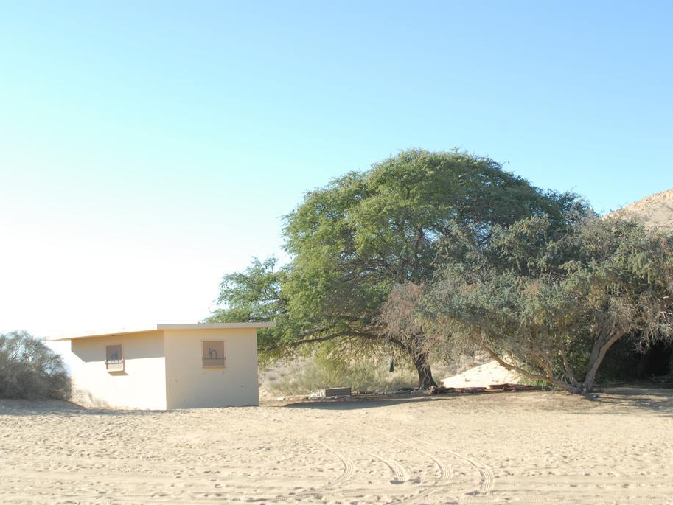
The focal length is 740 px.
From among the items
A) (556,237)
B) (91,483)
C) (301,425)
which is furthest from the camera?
(556,237)

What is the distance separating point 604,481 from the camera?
10156 mm

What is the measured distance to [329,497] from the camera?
931cm

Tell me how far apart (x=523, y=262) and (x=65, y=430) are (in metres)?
12.9

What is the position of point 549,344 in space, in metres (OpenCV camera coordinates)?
(5.73, 2.48, 19.84)

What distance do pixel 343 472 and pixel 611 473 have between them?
389 cm

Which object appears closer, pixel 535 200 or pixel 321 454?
pixel 321 454

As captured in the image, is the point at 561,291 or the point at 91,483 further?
the point at 561,291

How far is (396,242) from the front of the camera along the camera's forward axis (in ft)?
77.8

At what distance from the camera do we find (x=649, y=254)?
61.7 ft

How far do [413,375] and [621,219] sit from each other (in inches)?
666

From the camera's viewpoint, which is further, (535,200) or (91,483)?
(535,200)

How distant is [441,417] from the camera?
18.9m

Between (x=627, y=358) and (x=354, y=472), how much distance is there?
63.5 feet

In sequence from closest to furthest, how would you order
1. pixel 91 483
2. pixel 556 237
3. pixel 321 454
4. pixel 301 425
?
pixel 91 483 → pixel 321 454 → pixel 301 425 → pixel 556 237

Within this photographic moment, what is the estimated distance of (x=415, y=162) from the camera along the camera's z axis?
24.5m

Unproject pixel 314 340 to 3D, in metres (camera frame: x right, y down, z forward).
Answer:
(-0.79, 3.15, 26.32)

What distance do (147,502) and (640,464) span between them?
7.46 m

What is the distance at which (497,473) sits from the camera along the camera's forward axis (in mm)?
10766

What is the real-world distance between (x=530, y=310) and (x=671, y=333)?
14.6ft

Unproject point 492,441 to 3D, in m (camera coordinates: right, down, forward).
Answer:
(3.03, 3.69, 14.39)

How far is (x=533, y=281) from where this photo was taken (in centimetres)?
1942

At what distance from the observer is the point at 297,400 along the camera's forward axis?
27229 mm
